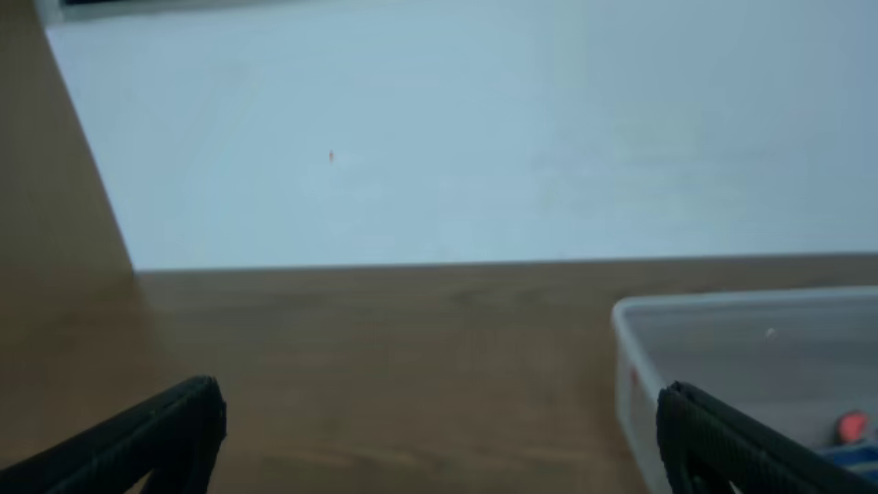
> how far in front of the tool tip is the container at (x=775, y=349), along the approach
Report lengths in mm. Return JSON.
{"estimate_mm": 219}
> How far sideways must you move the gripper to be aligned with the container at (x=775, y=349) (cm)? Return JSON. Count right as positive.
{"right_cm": 27.4}
